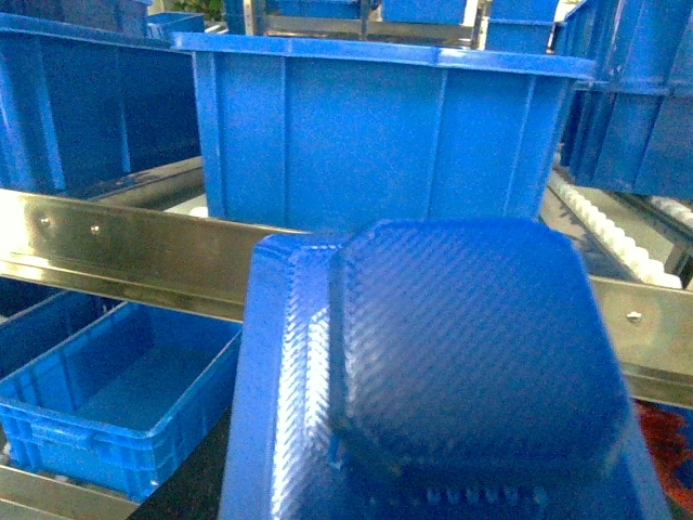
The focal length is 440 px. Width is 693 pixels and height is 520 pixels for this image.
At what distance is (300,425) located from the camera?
6.6 cm

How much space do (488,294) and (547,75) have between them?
12.21 inches

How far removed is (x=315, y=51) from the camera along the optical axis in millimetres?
345

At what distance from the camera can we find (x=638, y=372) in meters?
0.349

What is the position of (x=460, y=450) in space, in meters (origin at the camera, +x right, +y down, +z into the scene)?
(0.014, 0.025, 0.060)

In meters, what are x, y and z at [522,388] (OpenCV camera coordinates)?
(0.024, 0.018, 0.065)

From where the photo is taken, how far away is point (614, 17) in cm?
67.1

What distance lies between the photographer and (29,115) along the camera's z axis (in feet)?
1.349

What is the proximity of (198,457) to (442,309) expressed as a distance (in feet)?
0.178

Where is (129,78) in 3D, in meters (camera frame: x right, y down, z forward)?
(-0.256, -0.215, 0.489)

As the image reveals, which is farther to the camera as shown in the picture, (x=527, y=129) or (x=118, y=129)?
(x=118, y=129)

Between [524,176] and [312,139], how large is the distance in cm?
18.3

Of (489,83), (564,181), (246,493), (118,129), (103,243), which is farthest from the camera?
(564,181)

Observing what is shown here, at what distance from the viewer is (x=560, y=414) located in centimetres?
6.2

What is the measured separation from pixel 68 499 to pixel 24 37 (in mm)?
721

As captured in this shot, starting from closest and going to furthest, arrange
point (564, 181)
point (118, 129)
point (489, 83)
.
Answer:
point (489, 83)
point (118, 129)
point (564, 181)

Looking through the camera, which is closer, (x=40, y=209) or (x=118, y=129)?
(x=40, y=209)

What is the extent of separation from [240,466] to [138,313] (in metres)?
1.103

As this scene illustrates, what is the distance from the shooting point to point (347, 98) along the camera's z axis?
36.0 centimetres

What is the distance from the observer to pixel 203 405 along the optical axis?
0.781 metres

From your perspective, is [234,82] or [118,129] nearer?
[234,82]

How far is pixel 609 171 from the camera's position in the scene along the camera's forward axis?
2.439 ft

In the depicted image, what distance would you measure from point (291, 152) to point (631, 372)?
339 millimetres
